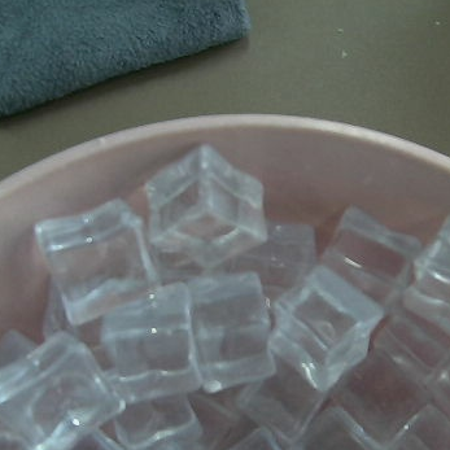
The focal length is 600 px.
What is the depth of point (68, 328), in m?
0.156
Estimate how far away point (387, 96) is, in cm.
26.3
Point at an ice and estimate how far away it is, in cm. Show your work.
Location: (95, 250)
Edges: (52, 276), (143, 239)
Span in pixels = √((143 - 52)² + (276 - 239)²) = 98 px
Real span ≈ 2.4 cm
Depth = focal length · real span / span in pixels = 600 · 2.4 / 98 = 14.7 cm
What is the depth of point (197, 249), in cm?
15.7
